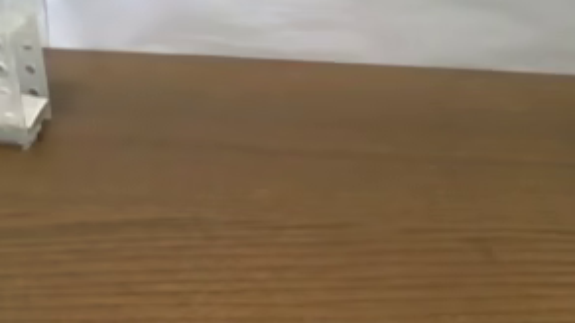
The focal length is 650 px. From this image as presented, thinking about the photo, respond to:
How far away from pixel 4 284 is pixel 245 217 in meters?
0.144

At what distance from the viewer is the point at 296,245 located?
393 mm

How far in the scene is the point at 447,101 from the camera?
0.578 m

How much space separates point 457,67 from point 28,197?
421mm

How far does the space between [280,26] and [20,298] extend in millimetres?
367

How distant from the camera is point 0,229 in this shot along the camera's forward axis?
0.389m

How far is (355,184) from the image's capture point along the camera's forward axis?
17.87 inches

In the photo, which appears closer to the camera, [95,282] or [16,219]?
[95,282]

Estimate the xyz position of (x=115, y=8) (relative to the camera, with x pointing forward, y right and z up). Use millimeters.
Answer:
(605, -160, 142)

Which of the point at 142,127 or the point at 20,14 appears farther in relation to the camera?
the point at 142,127

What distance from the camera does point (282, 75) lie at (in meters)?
0.601

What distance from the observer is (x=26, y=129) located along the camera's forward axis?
463 millimetres

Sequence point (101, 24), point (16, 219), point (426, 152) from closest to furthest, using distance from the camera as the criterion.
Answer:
point (16, 219) → point (426, 152) → point (101, 24)

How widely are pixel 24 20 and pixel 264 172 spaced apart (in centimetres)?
19.5

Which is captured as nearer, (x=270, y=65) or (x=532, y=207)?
(x=532, y=207)

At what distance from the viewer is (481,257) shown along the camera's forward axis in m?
0.394

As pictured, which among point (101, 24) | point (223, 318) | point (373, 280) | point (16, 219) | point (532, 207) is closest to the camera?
point (223, 318)

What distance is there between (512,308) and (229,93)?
0.306 m

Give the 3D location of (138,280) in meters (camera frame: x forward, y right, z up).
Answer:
(0.359, -0.082, -0.066)

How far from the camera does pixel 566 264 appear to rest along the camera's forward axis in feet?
1.283

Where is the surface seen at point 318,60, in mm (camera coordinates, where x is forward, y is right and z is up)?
(637, 31, 100)

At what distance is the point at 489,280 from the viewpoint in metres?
0.376

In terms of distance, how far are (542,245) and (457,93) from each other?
0.717 ft
